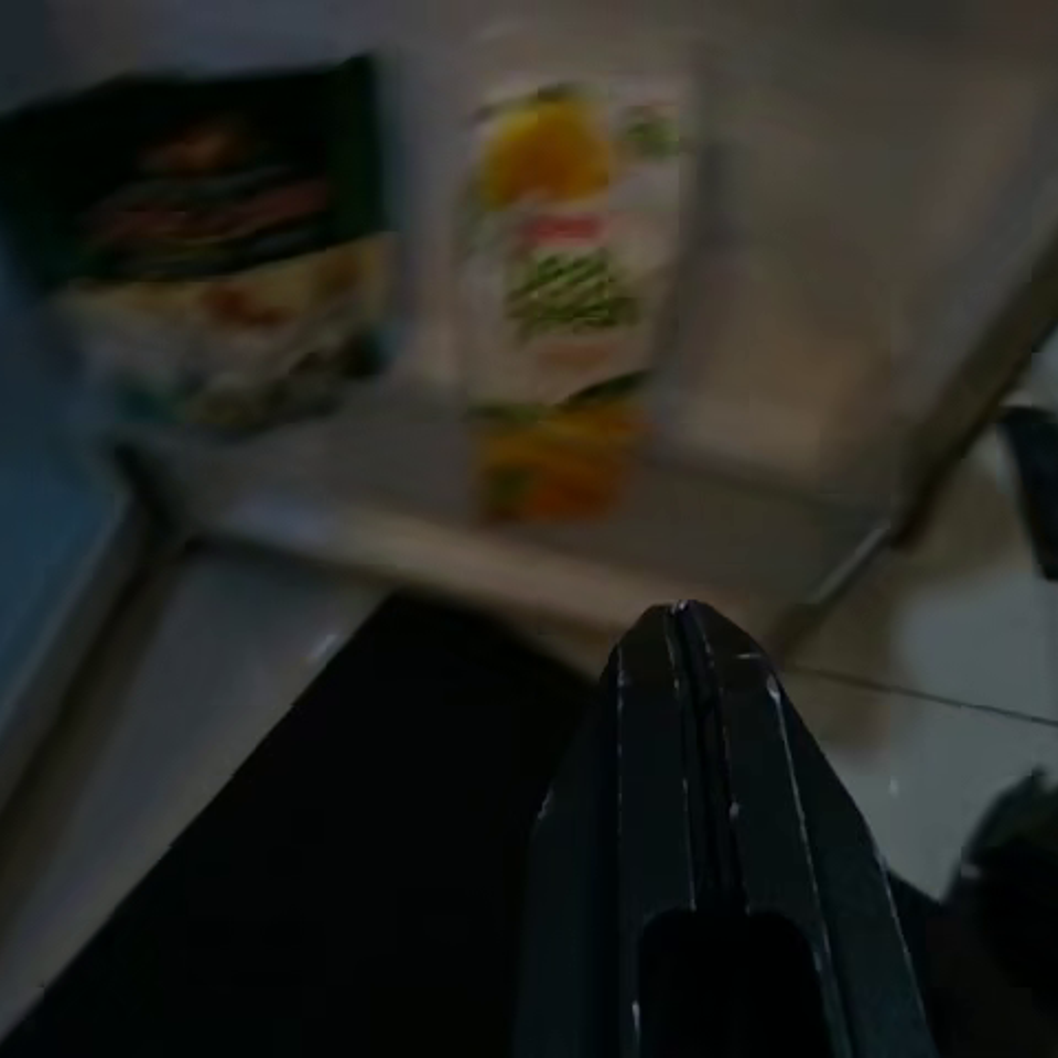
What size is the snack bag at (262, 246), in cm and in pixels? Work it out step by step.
Real size ≈ 14.9 cm
Edge pixels: (34, 270), (387, 234)
Apparent size = √((387 - 34)² + (270 - 234)²) = 355 px
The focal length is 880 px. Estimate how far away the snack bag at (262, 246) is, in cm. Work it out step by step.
Depth = focal length · real size / apparent size = 880 · 14.9 / 355 = 36.9 cm
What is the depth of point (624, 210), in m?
0.31
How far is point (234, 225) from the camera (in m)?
0.38
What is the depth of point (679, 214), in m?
0.31
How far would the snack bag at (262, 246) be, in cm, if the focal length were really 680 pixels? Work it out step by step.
Depth = focal length · real size / apparent size = 680 · 14.9 / 355 = 28.5 cm
